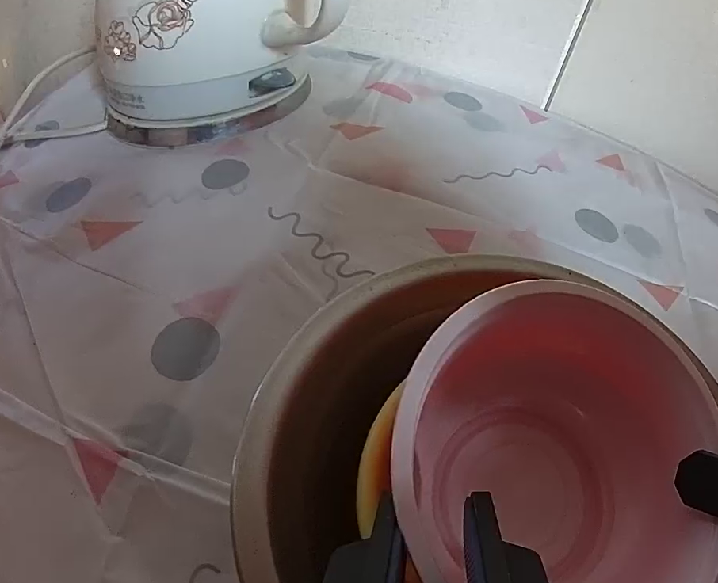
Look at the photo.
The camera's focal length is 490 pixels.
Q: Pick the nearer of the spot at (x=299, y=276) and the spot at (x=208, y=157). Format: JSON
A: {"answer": "spot at (x=299, y=276)"}
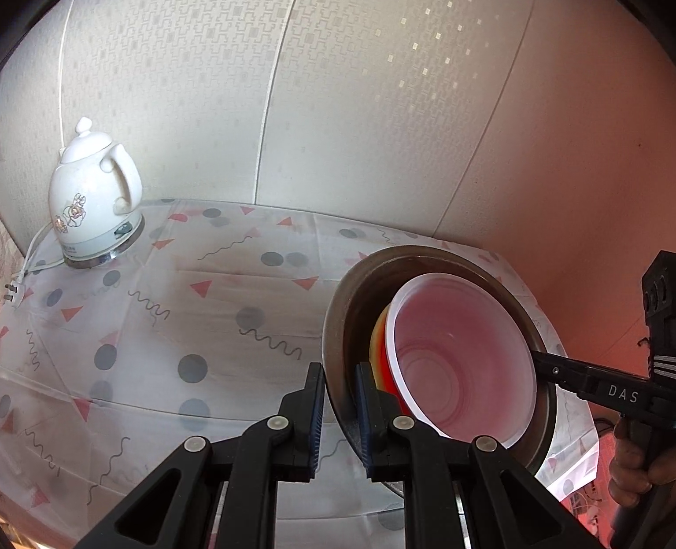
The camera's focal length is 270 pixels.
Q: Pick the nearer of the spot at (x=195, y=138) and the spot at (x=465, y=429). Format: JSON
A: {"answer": "spot at (x=465, y=429)"}
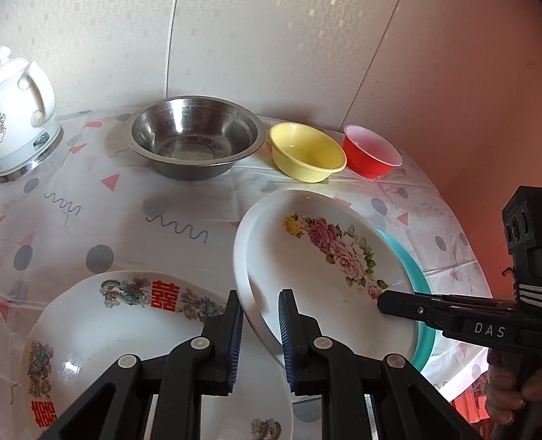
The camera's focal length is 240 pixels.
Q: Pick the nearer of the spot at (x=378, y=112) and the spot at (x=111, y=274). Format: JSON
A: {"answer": "spot at (x=111, y=274)"}
